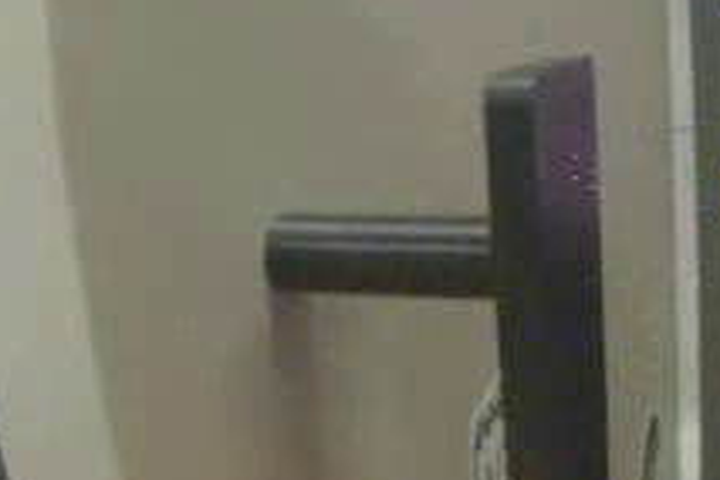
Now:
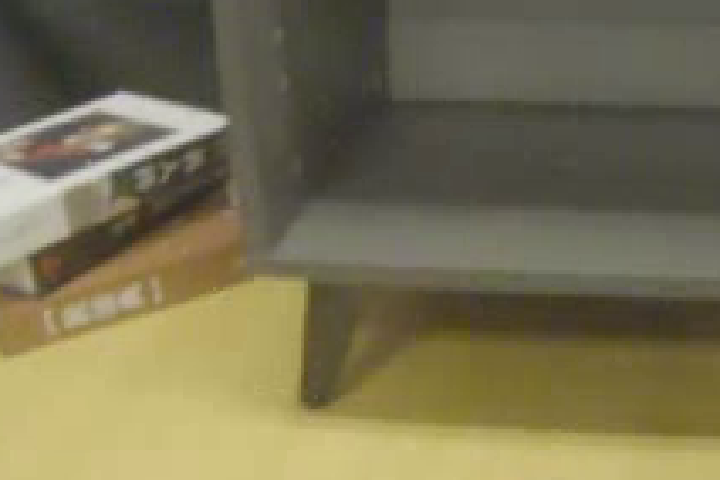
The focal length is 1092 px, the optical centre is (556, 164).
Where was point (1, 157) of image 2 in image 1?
out of view
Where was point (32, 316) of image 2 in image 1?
out of view
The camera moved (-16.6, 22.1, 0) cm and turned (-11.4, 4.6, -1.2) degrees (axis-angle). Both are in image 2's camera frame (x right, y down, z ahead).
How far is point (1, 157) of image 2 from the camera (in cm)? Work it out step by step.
Match in image 1: out of view, so can't triangulate
Depth by eye ≈ 79.1 cm
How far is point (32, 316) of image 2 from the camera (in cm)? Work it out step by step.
Match in image 1: out of view, so can't triangulate
Depth by eye ≈ 72.3 cm
